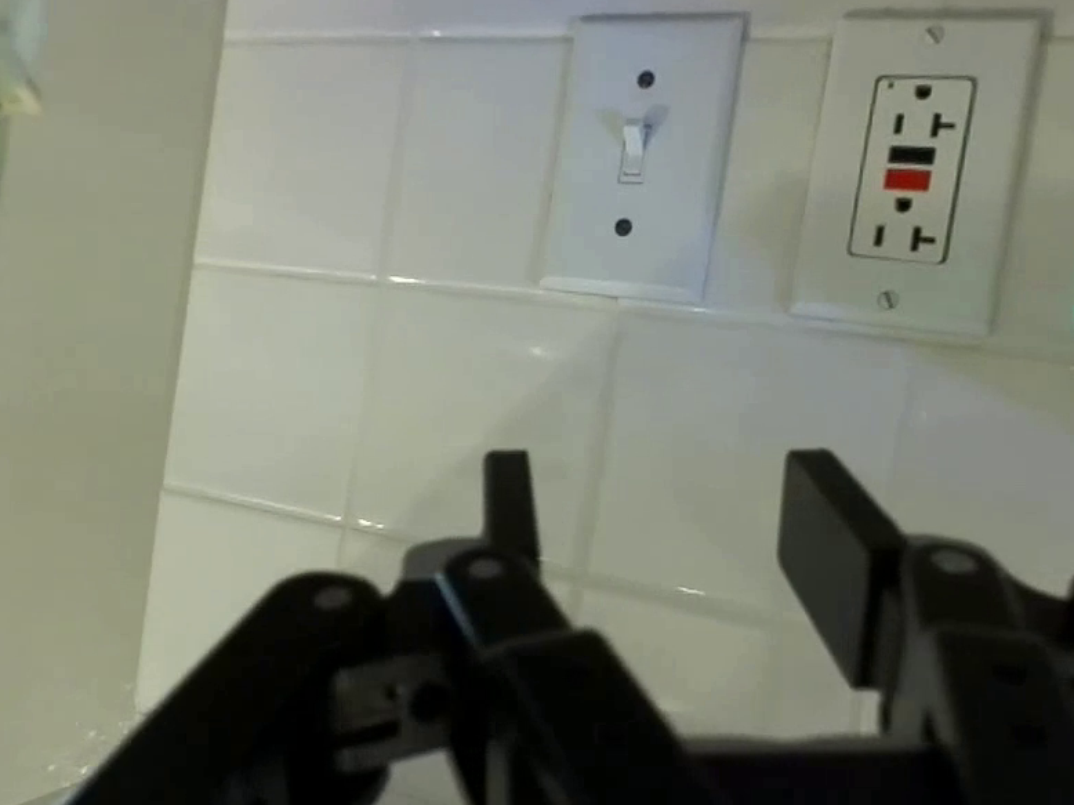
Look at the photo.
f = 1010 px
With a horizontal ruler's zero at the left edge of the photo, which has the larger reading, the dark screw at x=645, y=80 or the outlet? the outlet
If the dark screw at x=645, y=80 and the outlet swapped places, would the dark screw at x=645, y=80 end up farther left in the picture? no
